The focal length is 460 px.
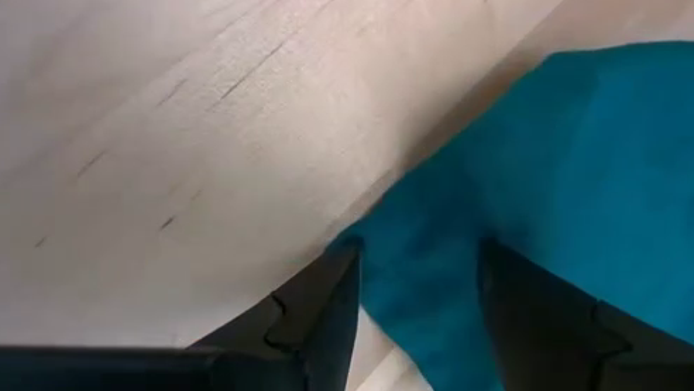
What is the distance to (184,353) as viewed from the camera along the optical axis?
3.7 cm

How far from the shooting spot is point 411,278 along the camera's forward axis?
11.3 cm

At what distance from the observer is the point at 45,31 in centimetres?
6.6

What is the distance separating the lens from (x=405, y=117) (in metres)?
0.106

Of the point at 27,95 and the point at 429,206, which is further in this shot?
the point at 429,206

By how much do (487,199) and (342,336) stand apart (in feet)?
0.164

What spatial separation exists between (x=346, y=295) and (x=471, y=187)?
43 millimetres

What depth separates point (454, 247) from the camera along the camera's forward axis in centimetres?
11.2

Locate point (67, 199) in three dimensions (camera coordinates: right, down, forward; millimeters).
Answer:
(-44, 1, 75)

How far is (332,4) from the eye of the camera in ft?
0.289

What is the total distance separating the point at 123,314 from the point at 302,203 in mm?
39

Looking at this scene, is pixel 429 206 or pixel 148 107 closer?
pixel 148 107

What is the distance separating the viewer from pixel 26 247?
0.074 meters

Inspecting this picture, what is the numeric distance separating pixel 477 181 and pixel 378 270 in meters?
0.032

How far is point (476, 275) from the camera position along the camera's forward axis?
11.4cm

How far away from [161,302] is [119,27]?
1.93 inches

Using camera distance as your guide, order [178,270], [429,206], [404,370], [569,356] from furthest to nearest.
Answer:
[404,370]
[429,206]
[178,270]
[569,356]

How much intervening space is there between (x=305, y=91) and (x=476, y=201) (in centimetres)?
4.9

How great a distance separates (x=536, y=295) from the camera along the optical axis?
0.075 m

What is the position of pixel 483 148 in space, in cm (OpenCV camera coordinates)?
(3.2, -1.1, 10.6)

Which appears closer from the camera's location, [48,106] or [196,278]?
[48,106]

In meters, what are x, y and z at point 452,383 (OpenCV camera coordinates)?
(0.029, 0.052, 0.126)

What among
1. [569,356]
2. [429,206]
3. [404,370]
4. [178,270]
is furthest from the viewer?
[404,370]
